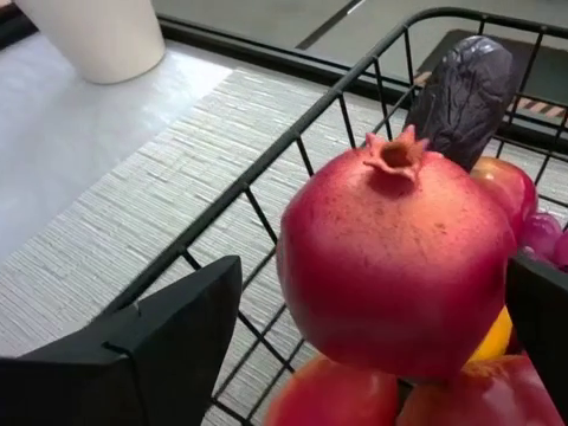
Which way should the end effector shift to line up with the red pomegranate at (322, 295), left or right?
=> left
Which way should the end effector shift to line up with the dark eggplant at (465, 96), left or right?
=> right
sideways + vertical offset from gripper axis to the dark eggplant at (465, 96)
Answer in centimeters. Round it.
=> right 4 / up 4
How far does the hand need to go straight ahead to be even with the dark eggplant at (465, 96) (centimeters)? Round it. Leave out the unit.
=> 8
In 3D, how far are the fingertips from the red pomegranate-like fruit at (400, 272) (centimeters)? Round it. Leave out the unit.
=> 1
